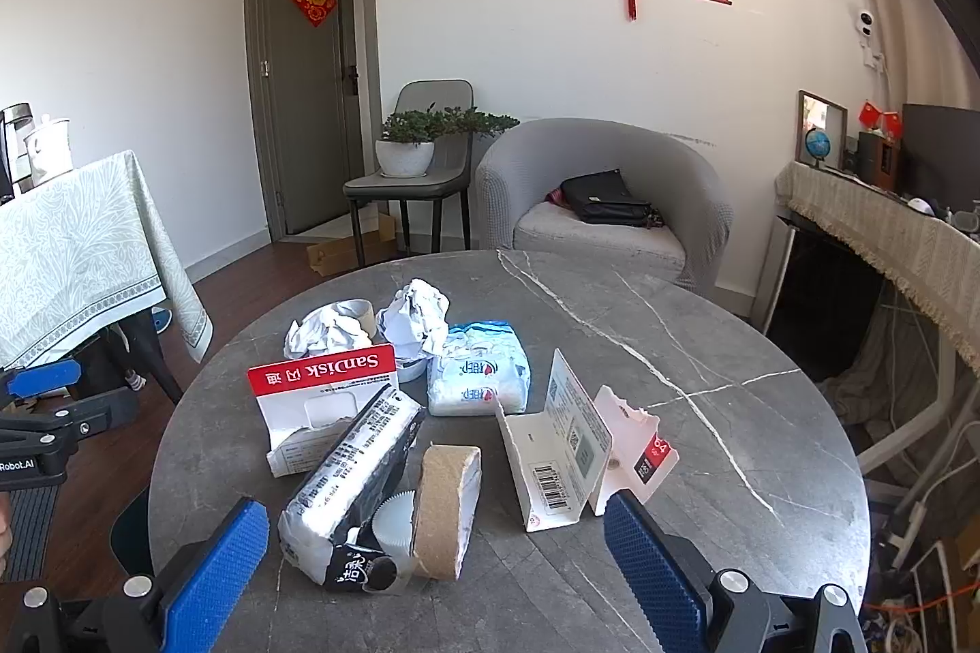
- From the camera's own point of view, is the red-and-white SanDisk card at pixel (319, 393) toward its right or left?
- left
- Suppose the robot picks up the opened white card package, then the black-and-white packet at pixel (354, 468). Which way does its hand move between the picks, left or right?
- left
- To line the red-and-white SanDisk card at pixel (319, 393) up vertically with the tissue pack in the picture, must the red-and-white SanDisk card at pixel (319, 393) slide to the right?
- yes
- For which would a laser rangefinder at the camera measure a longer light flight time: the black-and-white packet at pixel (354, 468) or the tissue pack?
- the tissue pack
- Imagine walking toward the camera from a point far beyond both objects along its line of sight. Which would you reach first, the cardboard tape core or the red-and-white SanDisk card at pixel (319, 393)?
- the red-and-white SanDisk card
